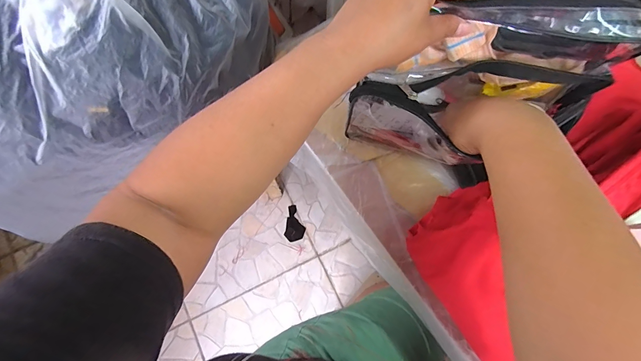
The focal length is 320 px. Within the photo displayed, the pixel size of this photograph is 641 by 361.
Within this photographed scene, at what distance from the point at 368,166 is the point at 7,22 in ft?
1.378

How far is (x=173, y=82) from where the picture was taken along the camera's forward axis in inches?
14.26

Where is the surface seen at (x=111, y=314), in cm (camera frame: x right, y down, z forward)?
(-11.4, 7.3, 17.4)

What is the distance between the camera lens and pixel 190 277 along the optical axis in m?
0.253

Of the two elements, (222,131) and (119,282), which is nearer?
(119,282)

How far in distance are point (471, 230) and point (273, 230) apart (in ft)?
2.644

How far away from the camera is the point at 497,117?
242 millimetres

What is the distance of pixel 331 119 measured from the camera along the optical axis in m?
0.450

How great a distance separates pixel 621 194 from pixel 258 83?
0.365 metres

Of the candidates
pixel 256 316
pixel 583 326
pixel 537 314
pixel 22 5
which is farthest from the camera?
pixel 256 316

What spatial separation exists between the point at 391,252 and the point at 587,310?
8.97 inches

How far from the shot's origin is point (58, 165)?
369 mm

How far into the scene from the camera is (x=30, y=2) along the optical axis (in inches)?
12.93

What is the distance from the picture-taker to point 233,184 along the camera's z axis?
24.5 centimetres

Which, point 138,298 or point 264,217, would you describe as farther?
point 264,217

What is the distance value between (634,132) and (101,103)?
585 mm

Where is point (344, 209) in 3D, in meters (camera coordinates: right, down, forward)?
(0.031, 0.038, 0.416)

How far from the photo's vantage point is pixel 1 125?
33.3cm

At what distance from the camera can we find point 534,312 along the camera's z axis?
0.616 feet

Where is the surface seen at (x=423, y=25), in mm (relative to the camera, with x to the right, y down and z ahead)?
(77, -115, 238)

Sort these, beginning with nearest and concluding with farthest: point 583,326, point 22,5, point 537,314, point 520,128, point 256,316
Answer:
point 583,326 < point 537,314 < point 520,128 < point 22,5 < point 256,316

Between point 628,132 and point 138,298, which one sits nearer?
point 138,298

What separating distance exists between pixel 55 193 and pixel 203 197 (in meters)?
0.303
